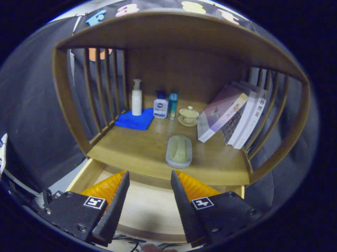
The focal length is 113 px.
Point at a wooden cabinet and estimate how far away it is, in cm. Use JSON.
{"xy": [66, 101], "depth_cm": 19.9}
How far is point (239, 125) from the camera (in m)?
0.286
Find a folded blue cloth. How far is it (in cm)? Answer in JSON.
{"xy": [135, 119], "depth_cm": 43.9}
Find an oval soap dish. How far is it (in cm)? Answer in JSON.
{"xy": [179, 151], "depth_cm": 28.3}
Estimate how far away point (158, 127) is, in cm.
44.8
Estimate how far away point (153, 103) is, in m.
0.509
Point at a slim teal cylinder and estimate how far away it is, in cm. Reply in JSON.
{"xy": [172, 105], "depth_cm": 45.7}
